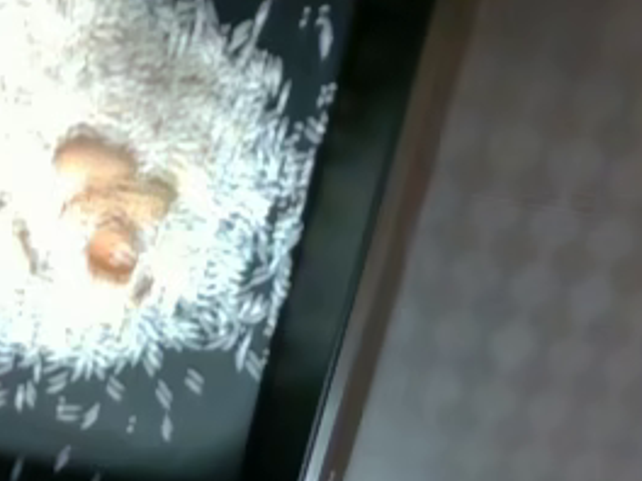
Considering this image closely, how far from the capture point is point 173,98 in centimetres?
19.9

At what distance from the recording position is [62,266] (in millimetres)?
204

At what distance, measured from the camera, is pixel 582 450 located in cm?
23.9

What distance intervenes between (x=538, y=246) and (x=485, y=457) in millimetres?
66

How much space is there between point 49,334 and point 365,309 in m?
0.09

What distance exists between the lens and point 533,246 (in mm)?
223

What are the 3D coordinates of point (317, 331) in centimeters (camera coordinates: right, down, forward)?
(-0.1, 2.6, 21.8)

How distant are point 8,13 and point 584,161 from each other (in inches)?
5.97

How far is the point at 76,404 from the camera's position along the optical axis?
0.711ft

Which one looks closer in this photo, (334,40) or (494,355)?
(334,40)

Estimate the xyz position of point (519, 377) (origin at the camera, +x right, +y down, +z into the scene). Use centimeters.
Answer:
(5.8, 4.1, 23.1)

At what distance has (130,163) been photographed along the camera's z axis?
0.20 meters

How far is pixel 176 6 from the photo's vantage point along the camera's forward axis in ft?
0.65

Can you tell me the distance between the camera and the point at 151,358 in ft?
0.71

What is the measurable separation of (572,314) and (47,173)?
0.489 ft

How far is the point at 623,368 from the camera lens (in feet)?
0.77

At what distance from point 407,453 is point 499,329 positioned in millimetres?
46

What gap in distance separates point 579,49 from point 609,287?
6.6 centimetres

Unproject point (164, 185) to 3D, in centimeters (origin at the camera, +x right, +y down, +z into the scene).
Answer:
(-4.0, -1.4, 20.3)
